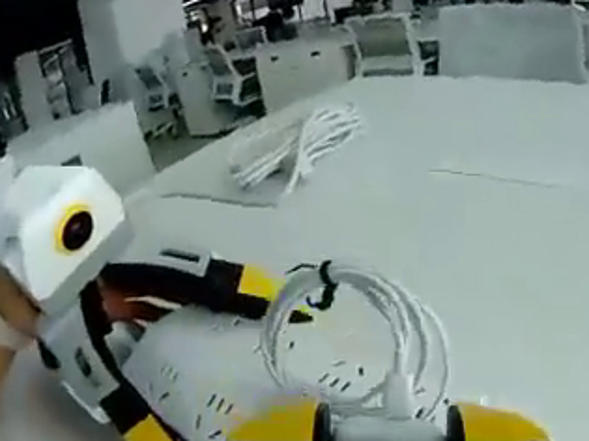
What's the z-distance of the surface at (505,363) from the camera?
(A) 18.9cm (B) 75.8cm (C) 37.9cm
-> A
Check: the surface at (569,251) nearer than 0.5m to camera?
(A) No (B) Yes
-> B
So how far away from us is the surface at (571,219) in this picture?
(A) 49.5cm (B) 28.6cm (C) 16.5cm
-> B
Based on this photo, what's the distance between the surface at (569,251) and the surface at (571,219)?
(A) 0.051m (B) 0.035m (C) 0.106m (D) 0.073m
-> A
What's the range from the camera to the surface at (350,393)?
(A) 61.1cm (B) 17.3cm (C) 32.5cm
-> B
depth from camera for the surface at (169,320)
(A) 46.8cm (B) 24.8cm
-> B
